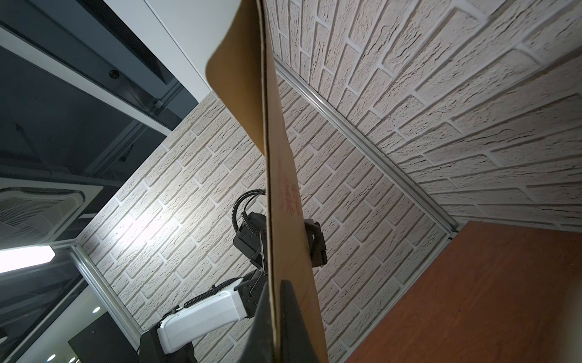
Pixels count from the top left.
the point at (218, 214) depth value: 78 centimeters
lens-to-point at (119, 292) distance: 76 centimeters
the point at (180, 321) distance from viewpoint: 42 centimeters
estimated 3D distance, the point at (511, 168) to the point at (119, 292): 119 centimeters
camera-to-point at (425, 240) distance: 70 centimeters
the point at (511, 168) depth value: 40 centimeters
